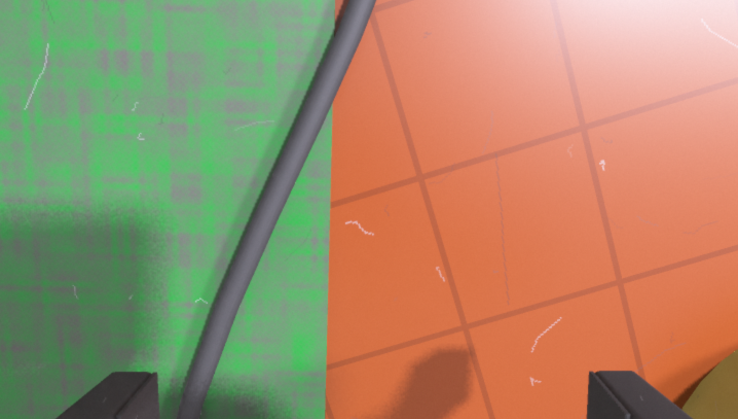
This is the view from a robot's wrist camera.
Estimate, in the real 3D scene, the distance from the surface at column 693, row 264 to the surface at column 566, row 337. Report lengths in centimetres. Return JSON.
Answer: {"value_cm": 4.2}
Is the surface at column 693, row 264 nearer than 9cm to the camera or not? Return JSON.
Answer: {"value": false}
Give me the range from the camera to the surface at column 104, row 81. Report lengths in centimetres. Return JSON.
Answer: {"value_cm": 16.1}
